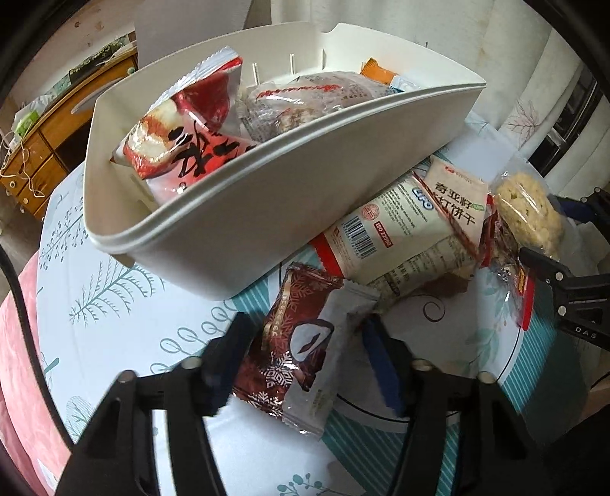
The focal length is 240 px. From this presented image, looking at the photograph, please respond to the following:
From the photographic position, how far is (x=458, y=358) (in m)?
0.11

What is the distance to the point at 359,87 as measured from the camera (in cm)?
16.6

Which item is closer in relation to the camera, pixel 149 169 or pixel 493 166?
pixel 149 169

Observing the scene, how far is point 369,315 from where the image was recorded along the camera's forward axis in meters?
0.11

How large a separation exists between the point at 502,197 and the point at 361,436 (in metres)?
0.20

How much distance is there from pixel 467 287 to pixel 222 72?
195mm

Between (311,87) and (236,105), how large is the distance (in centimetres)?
8.7

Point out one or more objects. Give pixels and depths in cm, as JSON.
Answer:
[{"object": "white cracker pack", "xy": [397, 237], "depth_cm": 12.2}, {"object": "round table", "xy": [126, 321], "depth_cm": 12.1}, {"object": "red-and-white packet", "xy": [190, 140], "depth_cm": 8.3}, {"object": "white bin", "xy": [275, 213], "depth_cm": 8.9}, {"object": "dark red snowflake-print packet", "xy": [301, 344], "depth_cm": 10.4}, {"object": "cream soda-biscuit pack", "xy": [458, 194], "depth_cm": 15.2}]

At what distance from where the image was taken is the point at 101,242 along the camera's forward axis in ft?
0.15

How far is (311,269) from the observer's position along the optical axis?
13.0 cm

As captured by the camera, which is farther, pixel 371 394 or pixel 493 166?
pixel 493 166

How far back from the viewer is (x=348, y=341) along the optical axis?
0.11 metres

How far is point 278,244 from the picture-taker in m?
0.11

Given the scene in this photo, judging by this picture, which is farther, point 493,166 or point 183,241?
point 493,166

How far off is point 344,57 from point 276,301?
33.7 centimetres

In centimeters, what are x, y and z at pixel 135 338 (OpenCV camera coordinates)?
(-11.0, 5.7, 11.6)

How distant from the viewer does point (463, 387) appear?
60 millimetres

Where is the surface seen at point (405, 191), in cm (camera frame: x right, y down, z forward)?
(6.0, -3.4, 13.0)
